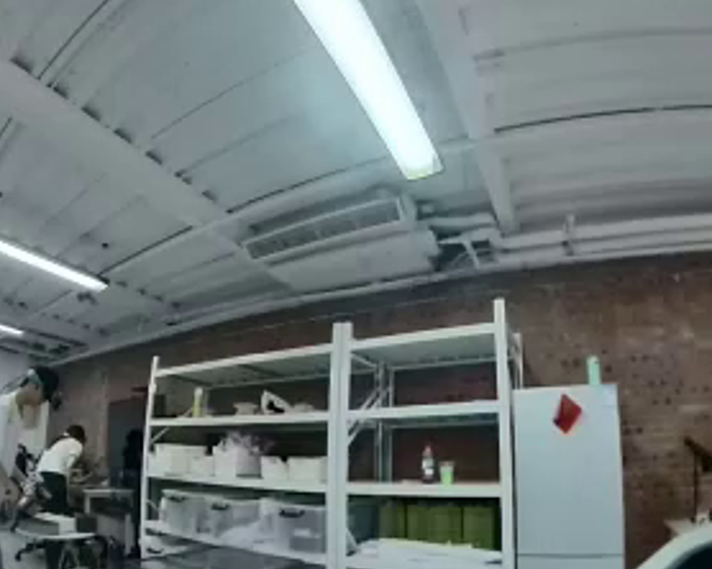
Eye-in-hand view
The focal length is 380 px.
Operator: Depth reading at the shelves at (339,460) in feet? A rough figure will do. Number only.
Robot: 7
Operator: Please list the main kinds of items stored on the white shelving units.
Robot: White bins, clear plastic boxes, green containers, a bottle
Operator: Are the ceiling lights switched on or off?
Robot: Switched on
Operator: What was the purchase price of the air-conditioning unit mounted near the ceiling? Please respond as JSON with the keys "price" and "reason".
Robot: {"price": null, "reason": "The price cannot be determined from the photo."}
Operator: between the point at (567,475) and point (367,167) which is further from camera
Robot: point (367,167)
